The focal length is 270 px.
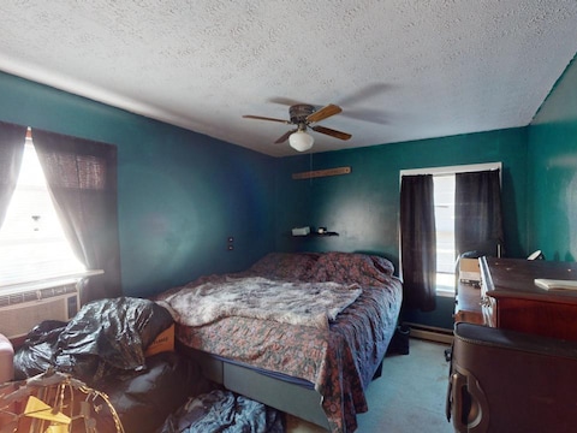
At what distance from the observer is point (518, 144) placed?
2.81 m

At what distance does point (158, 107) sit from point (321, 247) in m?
2.71

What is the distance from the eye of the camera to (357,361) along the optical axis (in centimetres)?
179

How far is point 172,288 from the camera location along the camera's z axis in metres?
2.98

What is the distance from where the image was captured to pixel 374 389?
231cm

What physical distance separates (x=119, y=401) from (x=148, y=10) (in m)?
2.19

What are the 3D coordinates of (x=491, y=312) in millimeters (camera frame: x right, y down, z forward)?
(702, 329, 892)

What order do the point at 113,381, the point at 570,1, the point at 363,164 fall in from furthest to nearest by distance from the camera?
the point at 363,164
the point at 113,381
the point at 570,1

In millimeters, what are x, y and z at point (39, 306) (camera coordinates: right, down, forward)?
(-1829, 662, 2152)

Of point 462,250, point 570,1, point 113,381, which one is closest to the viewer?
point 570,1

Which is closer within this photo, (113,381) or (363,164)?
(113,381)

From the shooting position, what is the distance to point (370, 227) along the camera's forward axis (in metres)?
3.67

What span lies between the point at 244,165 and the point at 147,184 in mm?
1461

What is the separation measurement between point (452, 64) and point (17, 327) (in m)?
3.46

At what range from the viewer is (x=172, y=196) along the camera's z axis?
305 cm

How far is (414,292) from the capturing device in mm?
3275

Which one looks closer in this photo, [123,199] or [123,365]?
[123,365]

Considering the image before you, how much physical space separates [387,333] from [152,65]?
279 centimetres

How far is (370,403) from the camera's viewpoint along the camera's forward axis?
2151 mm

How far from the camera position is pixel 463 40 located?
1467 millimetres

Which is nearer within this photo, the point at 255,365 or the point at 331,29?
the point at 331,29

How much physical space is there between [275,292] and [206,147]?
1.98 m

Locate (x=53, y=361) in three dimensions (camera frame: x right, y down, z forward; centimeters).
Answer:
(-142, 89, 177)
